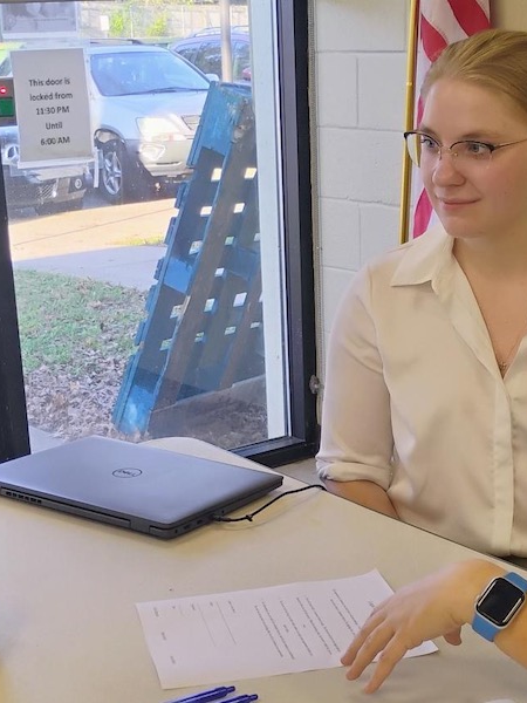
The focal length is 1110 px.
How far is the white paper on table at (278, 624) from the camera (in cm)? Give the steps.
Opposite edges: (141, 628), (392, 594)
Physical size: about 27.1 cm
Apparent size = sqrt((392 - 141)^2 + (628 - 594)^2) = 253 px
Distance = focal length * physical size / apparent size = 1110 * 27.1 / 253 = 118.9 cm
